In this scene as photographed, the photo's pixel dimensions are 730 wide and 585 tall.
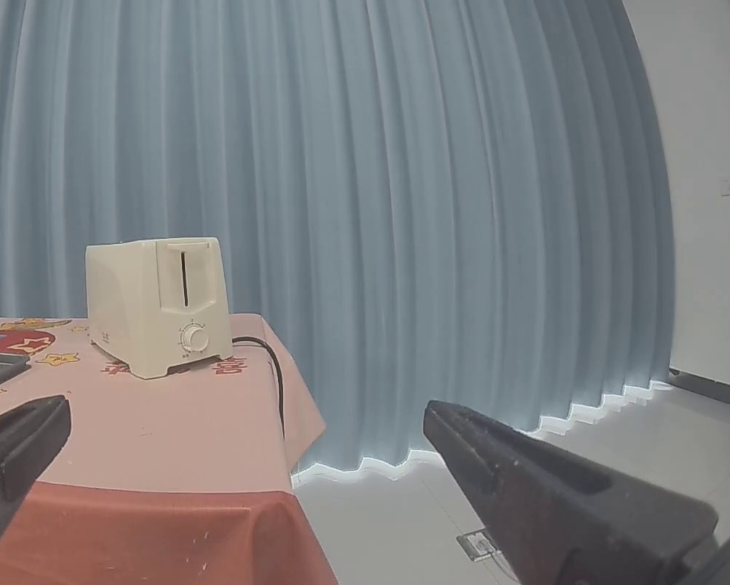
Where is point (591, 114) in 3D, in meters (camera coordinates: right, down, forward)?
(1.087, -0.748, 1.582)

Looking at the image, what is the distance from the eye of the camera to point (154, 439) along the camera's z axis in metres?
0.267

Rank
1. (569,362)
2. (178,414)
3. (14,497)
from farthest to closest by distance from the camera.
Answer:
(569,362) > (178,414) > (14,497)

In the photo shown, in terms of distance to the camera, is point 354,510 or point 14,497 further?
point 354,510

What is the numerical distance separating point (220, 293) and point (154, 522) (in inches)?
12.24

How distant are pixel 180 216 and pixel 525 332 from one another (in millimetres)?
1416

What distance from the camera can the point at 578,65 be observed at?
5.060 feet

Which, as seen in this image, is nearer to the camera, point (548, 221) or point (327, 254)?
point (327, 254)

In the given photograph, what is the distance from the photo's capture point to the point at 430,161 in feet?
4.557

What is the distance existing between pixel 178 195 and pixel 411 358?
1.025 m

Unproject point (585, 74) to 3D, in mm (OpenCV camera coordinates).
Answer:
(1106, -944, 1569)

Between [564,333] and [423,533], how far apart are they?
0.997m

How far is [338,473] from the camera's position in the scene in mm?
1486

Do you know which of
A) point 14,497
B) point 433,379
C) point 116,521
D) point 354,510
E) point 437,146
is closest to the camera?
point 14,497

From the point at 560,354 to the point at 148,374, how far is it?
5.599ft

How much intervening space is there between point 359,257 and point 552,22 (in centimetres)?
143.8

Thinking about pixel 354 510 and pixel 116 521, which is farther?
pixel 354 510

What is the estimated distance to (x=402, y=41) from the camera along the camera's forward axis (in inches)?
51.20

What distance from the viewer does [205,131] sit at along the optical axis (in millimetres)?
1130

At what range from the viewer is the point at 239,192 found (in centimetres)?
119.2

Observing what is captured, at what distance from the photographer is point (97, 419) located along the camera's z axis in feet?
0.922

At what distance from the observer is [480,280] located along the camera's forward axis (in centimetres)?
150.5

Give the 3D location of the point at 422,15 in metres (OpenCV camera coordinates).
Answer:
(0.297, -1.079, 1.309)
